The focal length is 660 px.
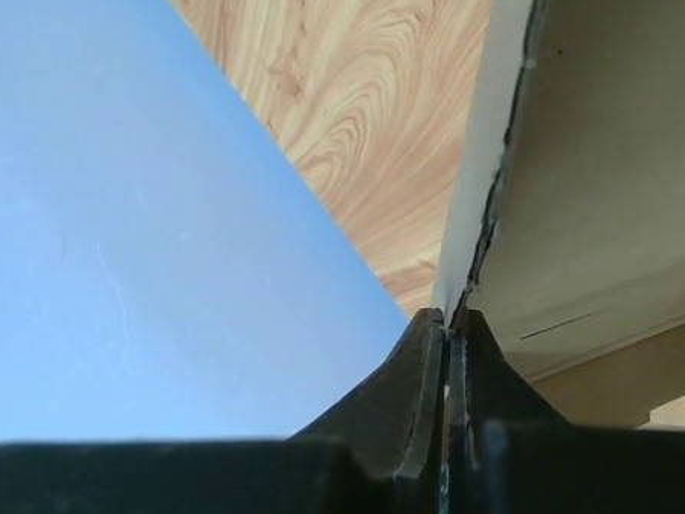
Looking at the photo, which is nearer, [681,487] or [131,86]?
[681,487]

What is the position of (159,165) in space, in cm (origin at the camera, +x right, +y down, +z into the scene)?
(-16.2, -8.3, 62.5)

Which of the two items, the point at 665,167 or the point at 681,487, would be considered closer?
the point at 681,487

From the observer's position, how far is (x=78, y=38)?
2.062 feet

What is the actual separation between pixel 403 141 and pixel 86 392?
352 millimetres

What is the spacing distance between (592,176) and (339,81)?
1.029 feet

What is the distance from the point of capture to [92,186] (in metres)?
0.610

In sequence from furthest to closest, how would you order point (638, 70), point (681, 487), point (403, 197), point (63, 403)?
1. point (63, 403)
2. point (403, 197)
3. point (638, 70)
4. point (681, 487)

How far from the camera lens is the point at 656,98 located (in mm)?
127

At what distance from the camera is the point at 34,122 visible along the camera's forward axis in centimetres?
60.8

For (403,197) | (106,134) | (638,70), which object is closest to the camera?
(638,70)

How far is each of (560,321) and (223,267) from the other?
448 mm

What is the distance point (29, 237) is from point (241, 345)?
19.6 centimetres

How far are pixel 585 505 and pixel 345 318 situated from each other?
608 millimetres

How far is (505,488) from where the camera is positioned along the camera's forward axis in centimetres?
3.2

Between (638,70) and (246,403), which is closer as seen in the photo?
(638,70)

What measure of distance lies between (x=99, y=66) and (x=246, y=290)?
241 millimetres

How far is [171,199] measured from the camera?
62.2cm

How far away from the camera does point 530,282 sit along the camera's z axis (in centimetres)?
17.6

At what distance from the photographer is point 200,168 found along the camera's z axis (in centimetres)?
63.3

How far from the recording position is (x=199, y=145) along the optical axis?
63.6cm

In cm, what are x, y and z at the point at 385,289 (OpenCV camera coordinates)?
(4.1, 2.9, 59.7)

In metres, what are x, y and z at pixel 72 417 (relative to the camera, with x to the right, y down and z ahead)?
(-0.217, 0.131, 0.576)
